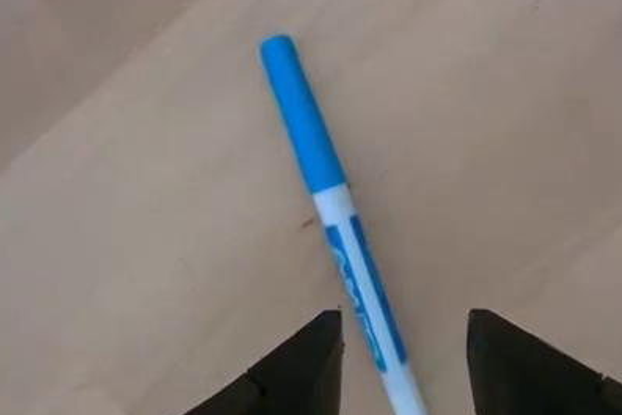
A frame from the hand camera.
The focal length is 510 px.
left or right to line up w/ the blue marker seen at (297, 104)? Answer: left
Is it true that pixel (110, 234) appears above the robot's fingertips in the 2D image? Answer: yes
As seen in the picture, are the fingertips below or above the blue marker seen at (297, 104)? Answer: below
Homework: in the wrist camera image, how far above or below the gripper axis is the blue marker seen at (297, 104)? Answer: up 42 millimetres
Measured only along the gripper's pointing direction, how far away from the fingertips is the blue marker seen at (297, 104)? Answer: roughly 62 millimetres
